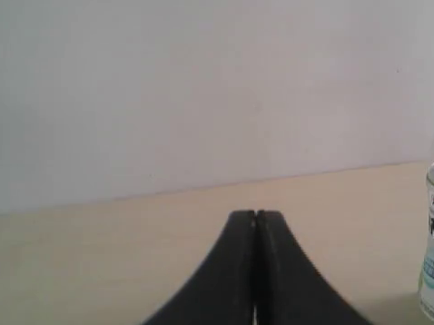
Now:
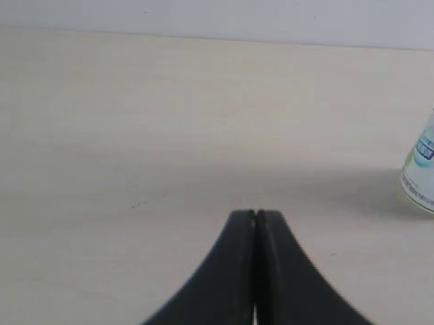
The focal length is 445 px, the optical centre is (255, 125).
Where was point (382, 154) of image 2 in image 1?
[396, 278]
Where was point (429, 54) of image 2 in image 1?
[421, 162]
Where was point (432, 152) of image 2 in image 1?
out of view
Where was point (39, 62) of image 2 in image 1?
[54, 243]
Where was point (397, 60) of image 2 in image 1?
[391, 174]
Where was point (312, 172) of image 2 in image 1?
hidden
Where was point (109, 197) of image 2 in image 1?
out of view
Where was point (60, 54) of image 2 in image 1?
[73, 231]
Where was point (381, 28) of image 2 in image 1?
[369, 147]
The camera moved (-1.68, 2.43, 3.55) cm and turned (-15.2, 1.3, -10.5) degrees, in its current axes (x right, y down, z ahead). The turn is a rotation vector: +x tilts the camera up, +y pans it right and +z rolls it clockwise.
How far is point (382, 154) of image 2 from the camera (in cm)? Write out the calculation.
Match in image 1: (396, 278)
Lens distortion: small
Corrected for the turn = (396, 278) rotated by (15.2, -1.3, 10.5) degrees = (359, 175)
Shift in x = 359 - 382 = -23 px
Pixels from centre = 359 - 255 = 104 px
Depth = (focal length * move right - pixels from centre * move ahead) / shift = (445 * (-1.68) - 104 * 3.55) / (-23) = (-747.6 - 369.2) / (-23) = -1116.8 / (-23) = 48.6 cm
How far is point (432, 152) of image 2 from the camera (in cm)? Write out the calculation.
Match in image 1: out of view, so can't triangulate
Estimated depth ≈ 39.1 cm
